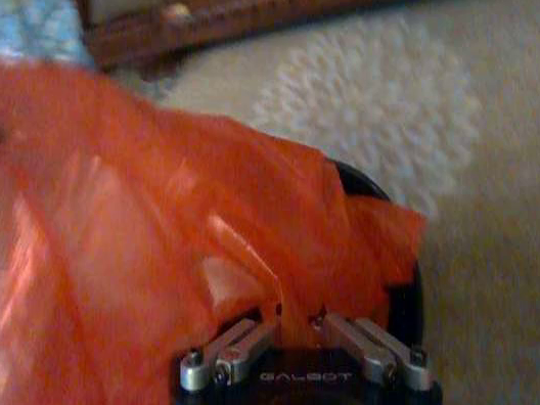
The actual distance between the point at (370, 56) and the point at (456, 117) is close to 194 mm.
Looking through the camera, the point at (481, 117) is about 536 mm away.
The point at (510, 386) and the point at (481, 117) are 313 mm apart.
